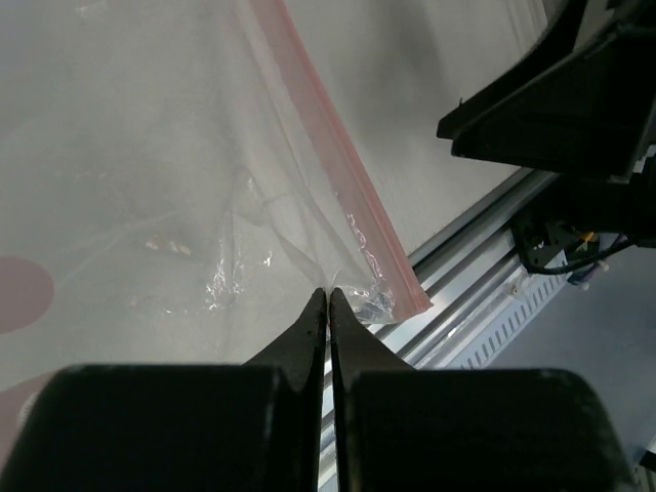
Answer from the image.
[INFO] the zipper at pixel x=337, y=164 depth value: 11.7 inches
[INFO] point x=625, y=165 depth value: 7.2 inches
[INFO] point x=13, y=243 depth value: 8.1 inches
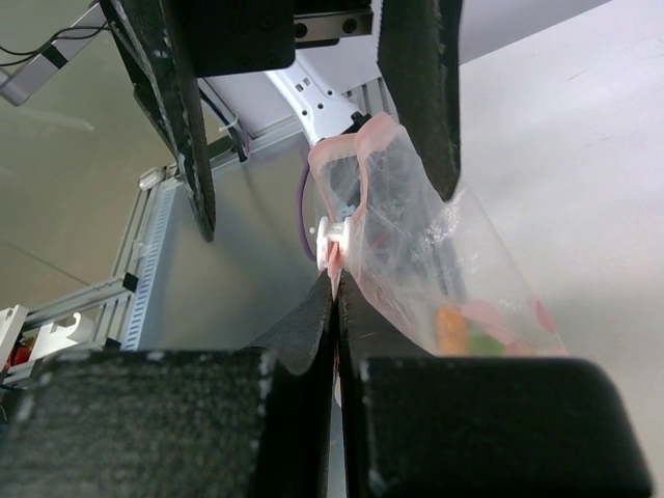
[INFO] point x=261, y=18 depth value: 6.5 inches
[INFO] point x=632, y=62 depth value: 20.4 inches
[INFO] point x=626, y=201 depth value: 16.4 inches
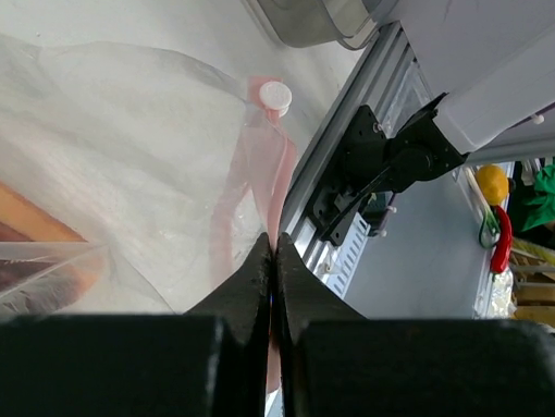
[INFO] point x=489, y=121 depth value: 16.1 inches
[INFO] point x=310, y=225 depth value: 19.1 inches
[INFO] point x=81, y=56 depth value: 12.2 inches
